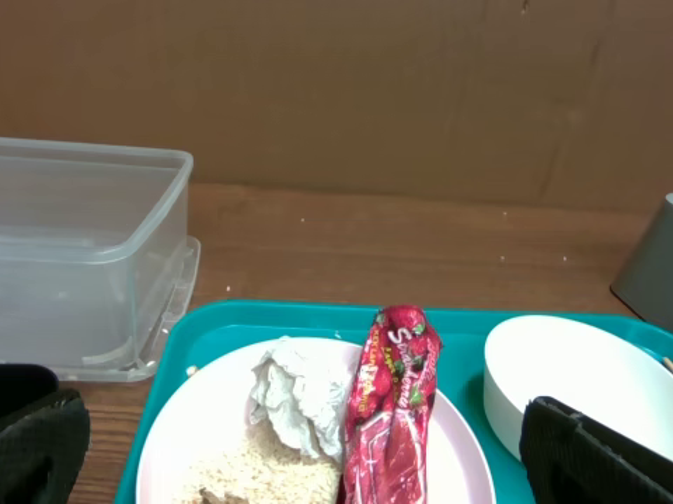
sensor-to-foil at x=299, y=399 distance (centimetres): 25.8
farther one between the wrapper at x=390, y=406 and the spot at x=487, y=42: spot at x=487, y=42
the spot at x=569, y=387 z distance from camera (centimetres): 32.8
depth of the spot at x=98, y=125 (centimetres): 56.1
